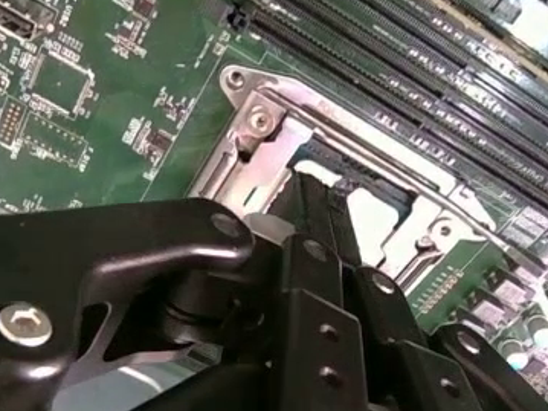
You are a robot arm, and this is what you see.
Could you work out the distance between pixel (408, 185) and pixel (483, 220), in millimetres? Just about 30 millimetres.
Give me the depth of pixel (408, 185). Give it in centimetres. I'd estimate 19.1 centimetres.
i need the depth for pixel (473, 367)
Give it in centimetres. It's roughly 11.0 centimetres from the lens.
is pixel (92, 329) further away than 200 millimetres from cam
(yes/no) no
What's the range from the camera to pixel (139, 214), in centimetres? About 10.4 centimetres.
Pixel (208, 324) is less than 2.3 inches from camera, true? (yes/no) no
